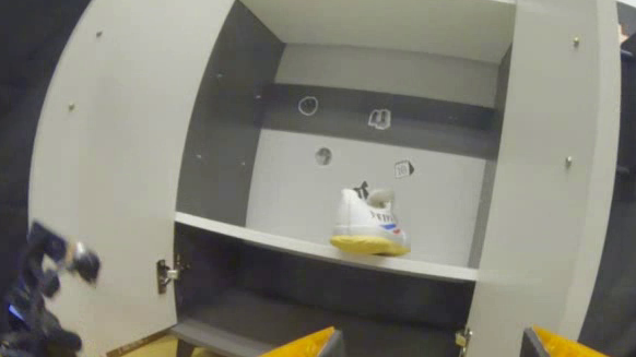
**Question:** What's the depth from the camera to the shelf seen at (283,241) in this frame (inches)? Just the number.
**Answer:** 18.3

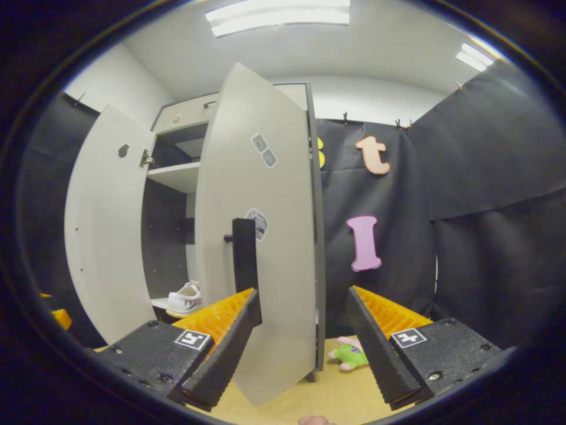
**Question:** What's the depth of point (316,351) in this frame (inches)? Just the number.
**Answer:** 14.4

